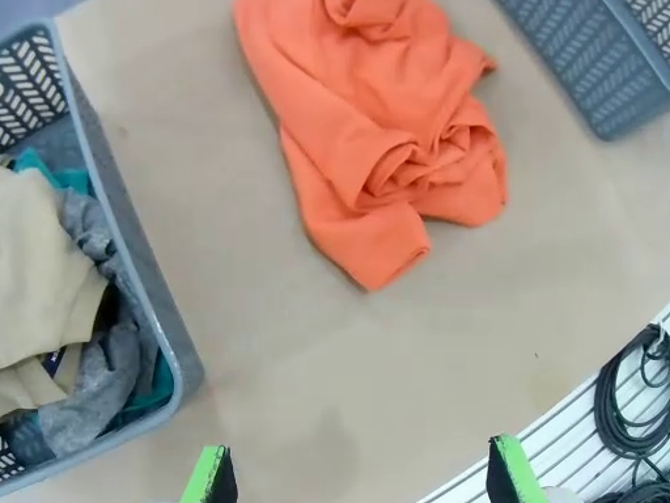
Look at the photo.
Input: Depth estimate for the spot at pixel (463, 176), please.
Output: 14.9 inches
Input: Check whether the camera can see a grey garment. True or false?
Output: true
